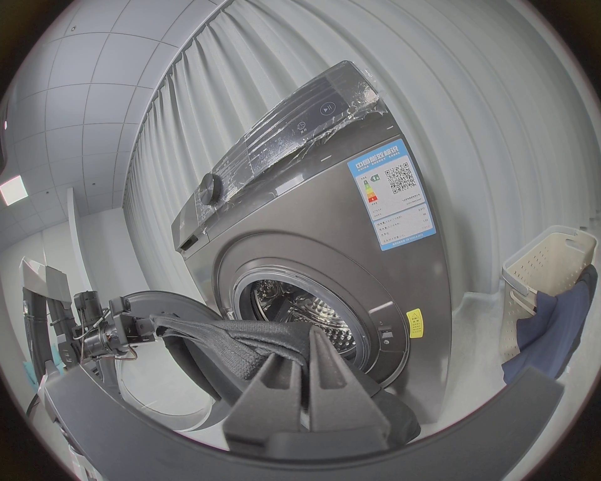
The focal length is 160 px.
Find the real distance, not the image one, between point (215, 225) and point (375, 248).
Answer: 28.7 cm
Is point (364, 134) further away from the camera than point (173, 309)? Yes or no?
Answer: no
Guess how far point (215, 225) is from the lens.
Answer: 30.1 cm
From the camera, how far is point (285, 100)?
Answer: 17.8 cm
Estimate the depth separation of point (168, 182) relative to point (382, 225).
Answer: 107.5 cm
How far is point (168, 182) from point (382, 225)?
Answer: 182.9 cm
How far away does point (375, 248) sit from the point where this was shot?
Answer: 18.6 cm
